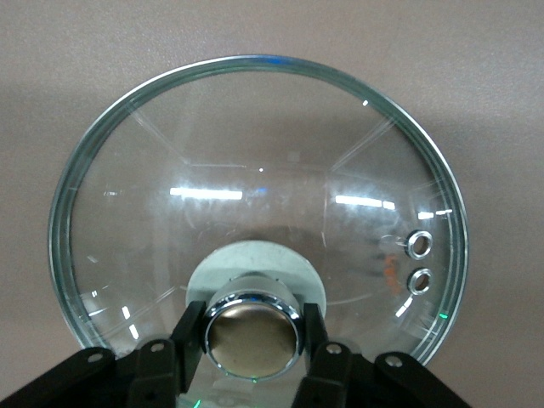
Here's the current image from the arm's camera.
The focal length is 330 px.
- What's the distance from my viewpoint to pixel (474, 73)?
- about 16.6 cm
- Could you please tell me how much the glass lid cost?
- I'm afraid the photo doesn't show what the lid cost, so I can't tell.
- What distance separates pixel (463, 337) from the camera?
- about 21.0 cm
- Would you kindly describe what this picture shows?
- A round, clear glass lid with a knob lies on a plain, pale surface, with the black fingers of a gripper on either side of the knob.
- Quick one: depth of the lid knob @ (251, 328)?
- about 13.6 cm
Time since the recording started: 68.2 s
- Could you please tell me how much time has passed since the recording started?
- 68.2 seconds have passed since the recording started.
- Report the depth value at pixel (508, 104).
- about 17.0 cm
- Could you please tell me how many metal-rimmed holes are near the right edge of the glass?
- Two holes.
